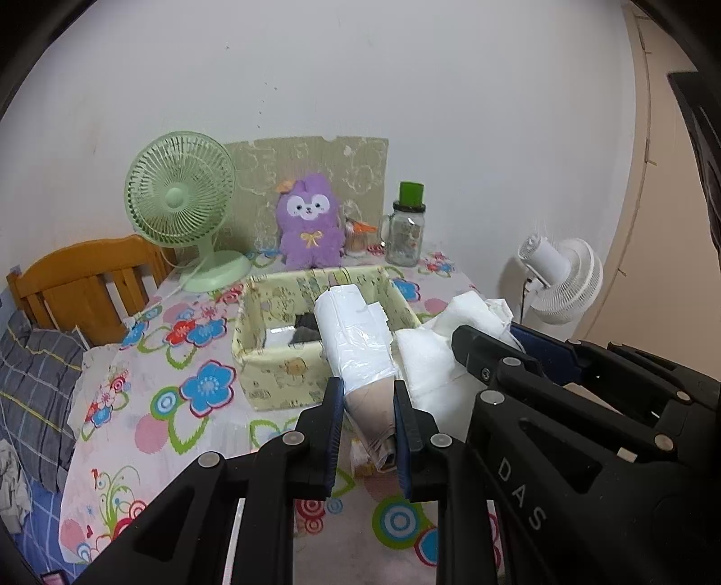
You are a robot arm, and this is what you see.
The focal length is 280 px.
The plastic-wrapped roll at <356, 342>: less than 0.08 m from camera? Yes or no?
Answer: no
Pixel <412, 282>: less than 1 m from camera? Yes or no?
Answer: yes
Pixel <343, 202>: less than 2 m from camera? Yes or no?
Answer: yes
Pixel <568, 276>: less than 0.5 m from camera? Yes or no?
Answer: no
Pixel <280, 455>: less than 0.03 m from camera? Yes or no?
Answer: no
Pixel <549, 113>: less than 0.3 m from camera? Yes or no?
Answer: no
